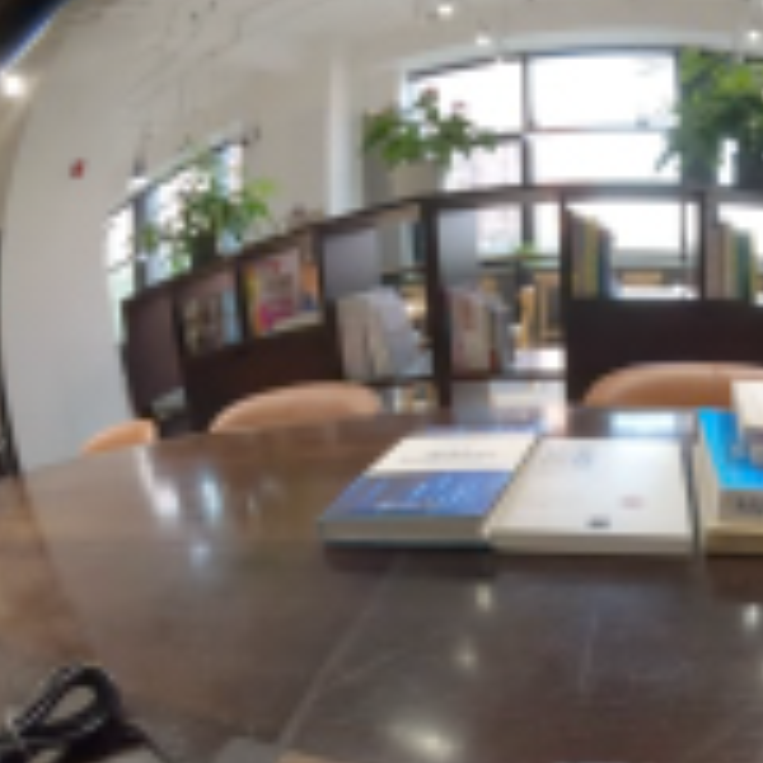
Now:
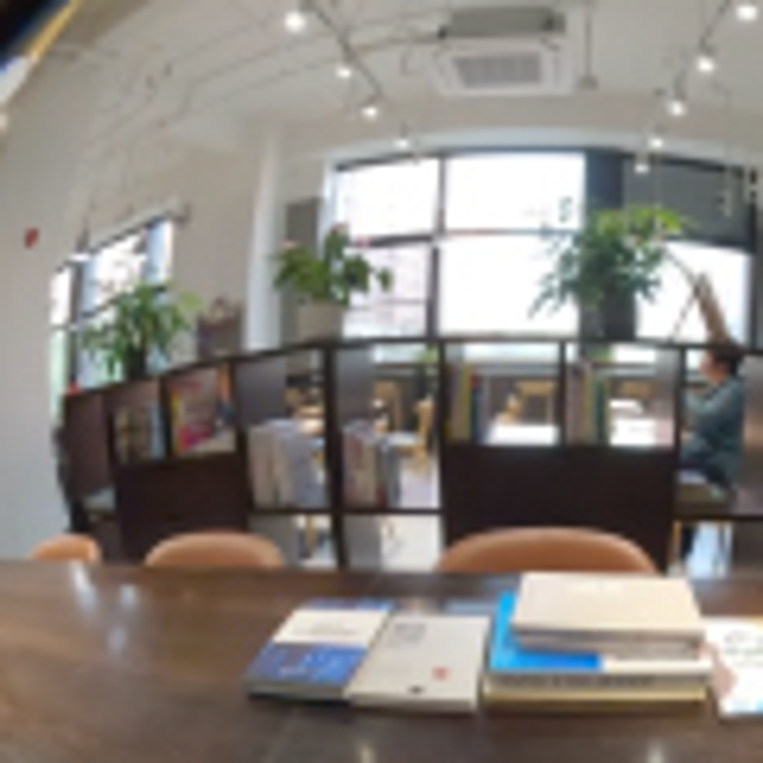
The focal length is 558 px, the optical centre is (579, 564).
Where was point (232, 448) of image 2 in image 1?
[319, 320]
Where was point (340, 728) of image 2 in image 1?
[471, 585]
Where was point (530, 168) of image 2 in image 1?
[619, 67]
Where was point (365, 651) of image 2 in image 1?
[511, 476]
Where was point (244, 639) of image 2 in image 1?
[328, 481]
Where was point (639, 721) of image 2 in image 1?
out of view
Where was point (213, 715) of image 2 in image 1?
[267, 578]
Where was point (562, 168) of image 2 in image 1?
[652, 68]
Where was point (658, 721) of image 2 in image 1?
out of view
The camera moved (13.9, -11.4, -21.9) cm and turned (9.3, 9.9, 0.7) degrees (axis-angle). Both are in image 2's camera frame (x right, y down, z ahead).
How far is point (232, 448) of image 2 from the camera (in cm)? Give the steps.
In image 1: (319, 320)
Lens distortion: too large to triangulate
Depth by eye ≈ 179.0 cm
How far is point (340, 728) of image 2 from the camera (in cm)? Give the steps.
In image 1: (471, 585)
Lens distortion: too large to triangulate
Depth by eye ≈ 59.6 cm
